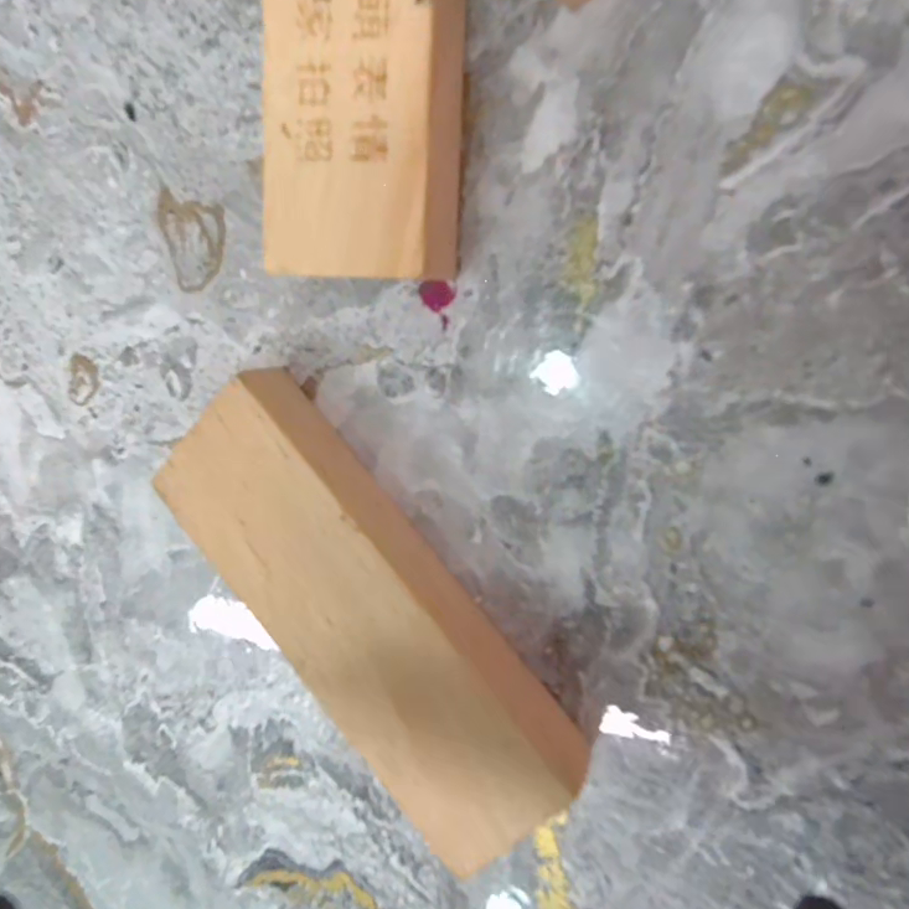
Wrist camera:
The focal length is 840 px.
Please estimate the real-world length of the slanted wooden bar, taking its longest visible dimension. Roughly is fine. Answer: ~7 cm
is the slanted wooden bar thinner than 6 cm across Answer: yes
